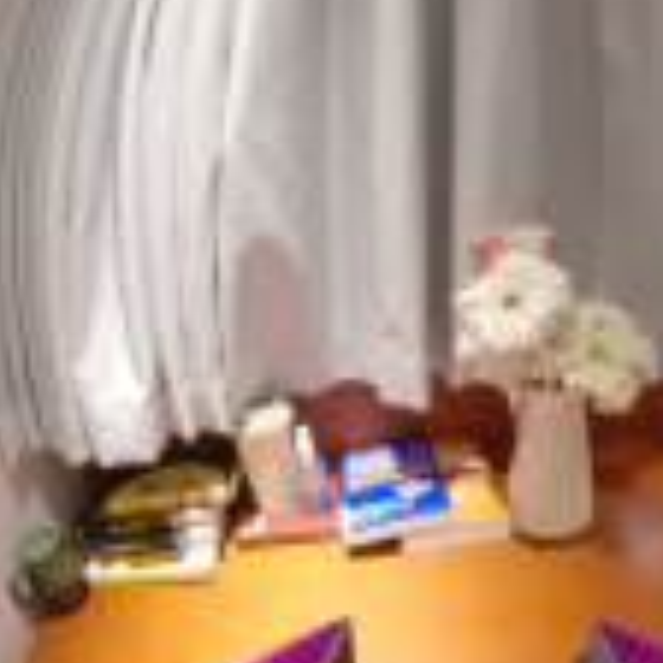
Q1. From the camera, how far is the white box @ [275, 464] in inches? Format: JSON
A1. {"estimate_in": 27.2}

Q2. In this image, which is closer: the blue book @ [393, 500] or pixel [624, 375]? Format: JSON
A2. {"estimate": "pixel [624, 375]"}

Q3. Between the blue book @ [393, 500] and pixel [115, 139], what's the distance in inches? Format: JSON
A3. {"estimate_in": 23.0}

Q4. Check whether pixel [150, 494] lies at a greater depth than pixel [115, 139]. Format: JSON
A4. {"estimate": true}

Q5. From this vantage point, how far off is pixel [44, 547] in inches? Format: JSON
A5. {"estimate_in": 22.9}

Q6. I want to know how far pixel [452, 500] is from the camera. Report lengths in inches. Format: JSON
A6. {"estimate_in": 26.1}

